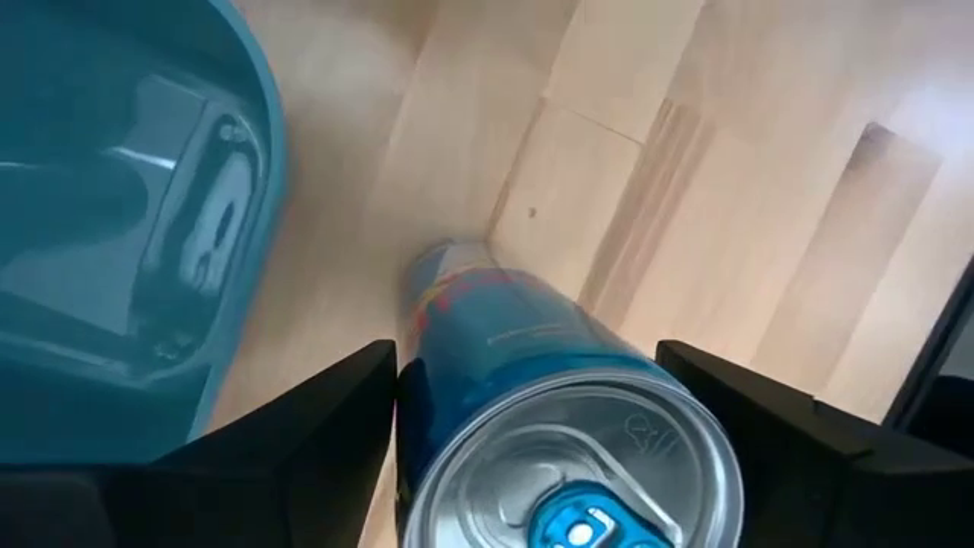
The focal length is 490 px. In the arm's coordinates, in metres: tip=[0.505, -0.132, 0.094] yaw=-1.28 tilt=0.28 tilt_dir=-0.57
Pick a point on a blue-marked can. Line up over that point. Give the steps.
Blue-marked can: at (566, 454)
Going straight down, the gripper lands at: (536, 364)
Offset right in the picture ≈ -0.007 m (measured in the arm's xy plane; from this camera angle, the point appears right of the landing spot)
Offset up in the picture ≈ -0.001 m
Picture right, in the arm's axes = (cos(yaw), sin(yaw)) = (cos(-1.28), sin(-1.28)) = (0.287, -0.958)
Picture up, in the arm's axes = (-sin(yaw), cos(yaw)) = (0.958, 0.287)
Move = offset right × picture right + offset up × picture up = -0.007 × (0.287, -0.958) + (-0.001) × (0.958, 0.287) = (-0.003, 0.006) m
Goal = tip + move = (0.505, -0.132) + (-0.003, 0.006) = (0.502, -0.126) m
Distance to move = √((-0.003)² + 0.006²) = 0.007 m
Lined up to begin with (within 0.02 m)? 0.007 < 0.02, so yes
